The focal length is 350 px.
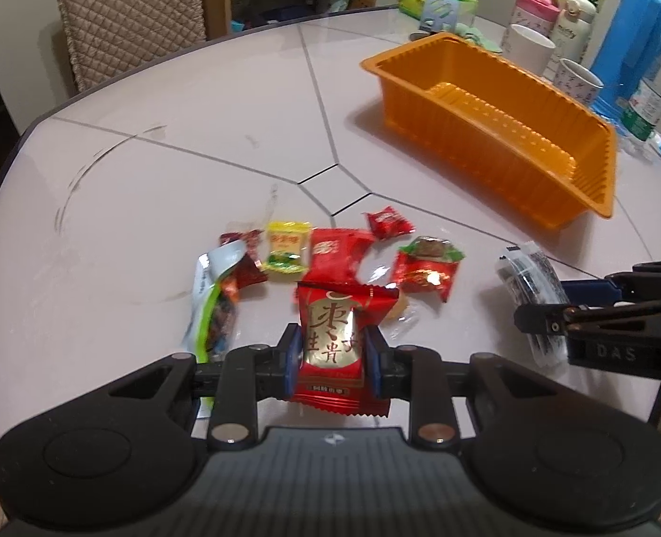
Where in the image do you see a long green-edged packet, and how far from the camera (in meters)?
(213, 302), 0.204 meters

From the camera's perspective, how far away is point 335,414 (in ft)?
0.67

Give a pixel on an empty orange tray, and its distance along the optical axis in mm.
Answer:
(597, 203), 245 mm

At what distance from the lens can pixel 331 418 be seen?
0.671ft

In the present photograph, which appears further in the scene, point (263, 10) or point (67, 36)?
point (263, 10)

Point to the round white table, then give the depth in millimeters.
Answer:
[153, 173], 296 millimeters

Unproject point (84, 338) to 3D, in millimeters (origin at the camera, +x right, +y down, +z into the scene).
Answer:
(-180, 55, 210)

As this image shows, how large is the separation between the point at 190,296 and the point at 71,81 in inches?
49.57

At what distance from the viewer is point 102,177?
28.9 centimetres

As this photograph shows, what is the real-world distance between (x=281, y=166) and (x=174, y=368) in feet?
0.83

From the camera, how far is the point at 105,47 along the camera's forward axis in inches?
27.90

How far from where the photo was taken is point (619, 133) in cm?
38.7

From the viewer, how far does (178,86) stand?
379mm

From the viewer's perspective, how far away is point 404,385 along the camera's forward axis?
0.10 meters

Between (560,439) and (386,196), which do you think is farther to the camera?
(386,196)

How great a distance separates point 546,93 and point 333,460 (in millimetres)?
477

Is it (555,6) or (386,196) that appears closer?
(386,196)

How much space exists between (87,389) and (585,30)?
0.82m

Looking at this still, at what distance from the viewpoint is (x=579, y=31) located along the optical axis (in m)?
0.40

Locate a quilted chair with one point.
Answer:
[130,8]

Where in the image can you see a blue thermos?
(636, 32)

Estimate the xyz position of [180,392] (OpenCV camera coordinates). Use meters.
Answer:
(-0.037, 0.032, 0.079)

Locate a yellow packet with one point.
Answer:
(285,247)
